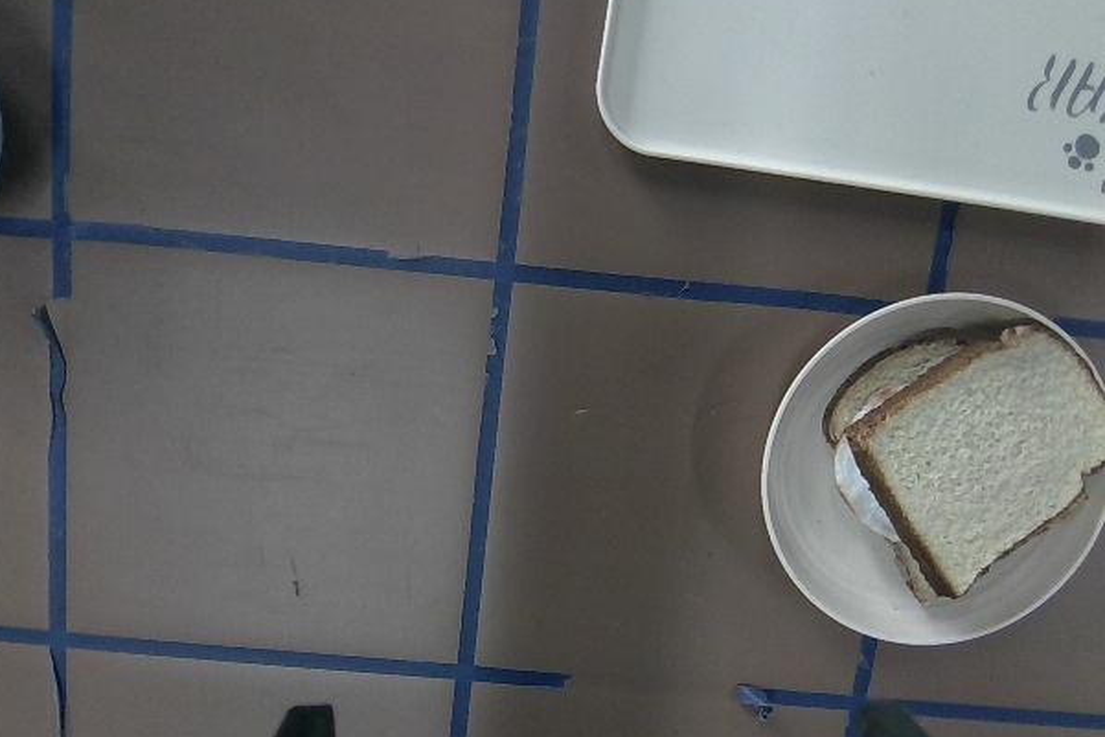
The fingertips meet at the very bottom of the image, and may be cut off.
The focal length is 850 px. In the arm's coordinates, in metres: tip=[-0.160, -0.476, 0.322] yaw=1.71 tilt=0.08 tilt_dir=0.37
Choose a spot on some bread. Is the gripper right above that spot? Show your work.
Bread: at (977, 454)
Going straight down, the gripper lands at: (532, 415)
Offset right in the image: about 0.240 m
Offset up in the image: about -0.019 m
Image right, in the arm's axes = (cos(yaw), sin(yaw)) = (cos(1.71), sin(1.71)) = (-0.139, 0.990)
Image up, in the arm's axes = (-sin(yaw), cos(yaw)) = (-0.990, -0.139)
Move = offset right * image right + offset up * image up = 0.240 * (-0.139, 0.990) + (-0.019) * (-0.990, -0.139) = (-0.015, 0.240) m
New position = tip + move = (-0.160, -0.476) + (-0.015, 0.240) = (-0.175, -0.236) m
Distance to move = sqrt((-0.015)^2 + 0.240^2) = 0.240 m
Lined up (within 0.02 m)? 0.240 >= 0.02, so no
